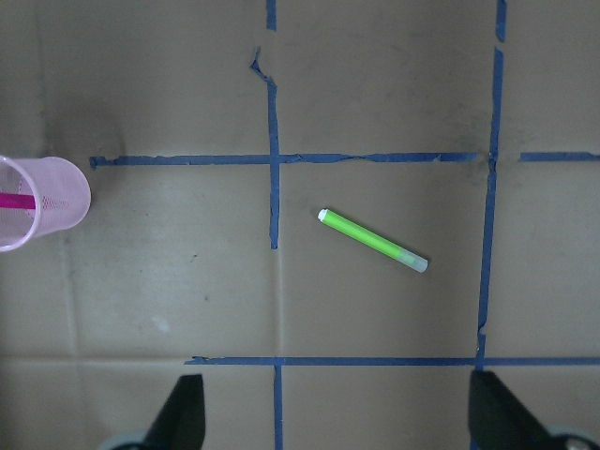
Q1. Give the depth of the spot at (198,232) relative to the camera.
A1. approximately 0.496 meters

Q2. Let me know the depth of the spot at (564,275).
A2. approximately 0.491 meters

Q3. Estimate how far from the lens the spot at (366,100) is.
A3. approximately 0.466 meters

Q4. What's the distance to the spot at (42,124) from the camera position?
A4. approximately 0.481 meters

Q5. What's the length of the vector from the spot at (366,100) to the spot at (42,124)?
A5. approximately 0.359 meters

